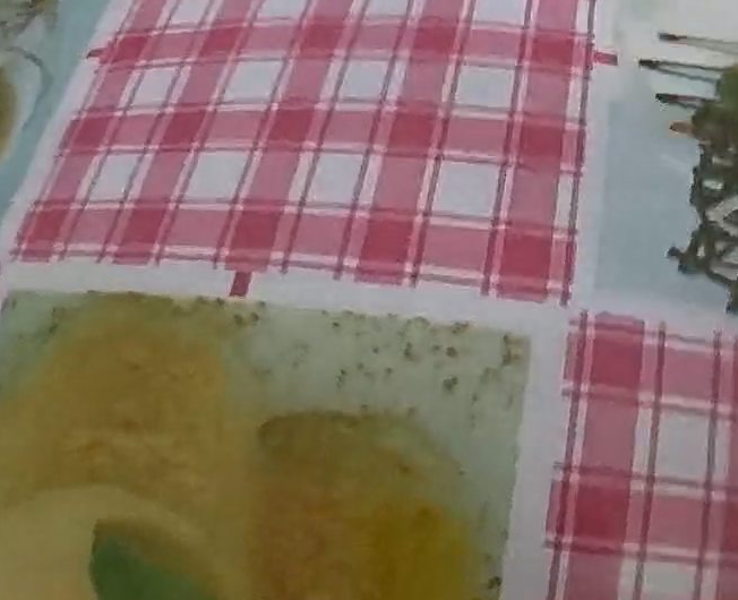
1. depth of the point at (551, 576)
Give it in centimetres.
Approximately 10.3cm
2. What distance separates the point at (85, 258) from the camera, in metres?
Approximately 0.142m
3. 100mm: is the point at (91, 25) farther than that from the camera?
Yes
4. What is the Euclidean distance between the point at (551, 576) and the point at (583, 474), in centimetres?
Approximately 1.8cm
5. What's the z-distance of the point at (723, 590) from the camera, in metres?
Approximately 0.097m
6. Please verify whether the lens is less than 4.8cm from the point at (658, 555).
No
